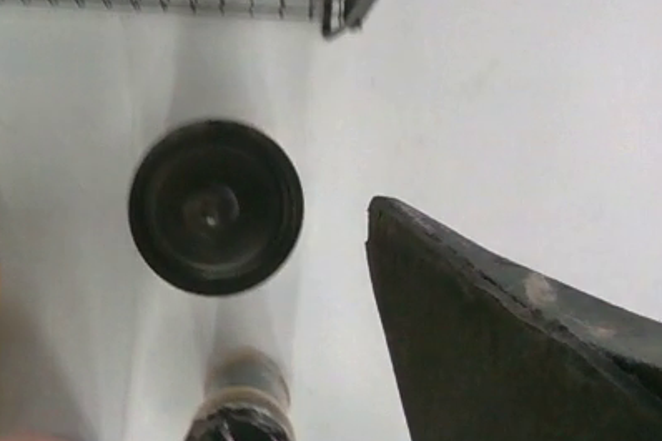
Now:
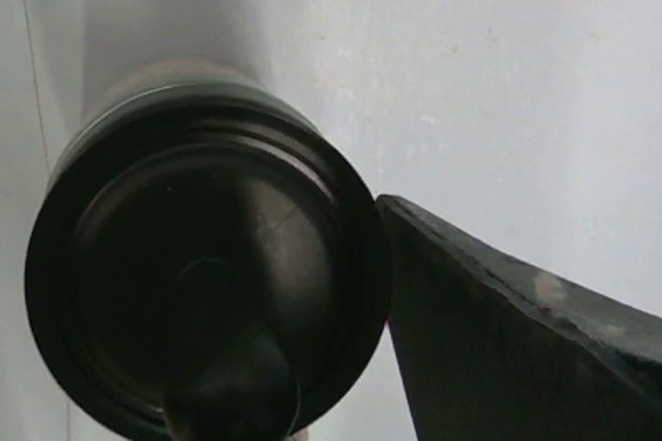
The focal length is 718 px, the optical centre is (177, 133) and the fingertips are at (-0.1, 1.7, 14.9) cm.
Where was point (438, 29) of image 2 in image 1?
[388, 133]
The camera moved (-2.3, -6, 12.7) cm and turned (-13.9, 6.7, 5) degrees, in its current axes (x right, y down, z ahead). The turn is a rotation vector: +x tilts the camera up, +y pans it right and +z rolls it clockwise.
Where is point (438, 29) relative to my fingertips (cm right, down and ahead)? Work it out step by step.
In image 1: (388, 133)
Lens distortion: small
Corrected for the turn = (388, 133) rotated by (13.9, -6.7, -5) degrees = (296, -57)
Parallax in x = 296 − 438 = -142 px
Pixels from centre = 296 − 177 = 119 px
Depth = (focal length × move right − pixels from centre × move ahead) / parallax = (718 × (-2.3) − 119 × 12.7) / (-142) = (-1651.4 − 1511.3) / (-142) = -3162.7 / (-142) = 22.3 cm
Right of the camera = (x − centre x) × depth / focal length = (438 − 177) × 22.3 / 718 = 8.1 cm
Down from the camera = (y − centre y) × depth / focal length = (29 − 133) × 22.3 / 718 = -3.2 cm
Offset = (right, down, depth) − fingertips = (8.1, -3.2, 22.3) − (-0.1, 1.7, 14.9) = (8.2, -4.9, 7.4) cm
Between the fingers? no
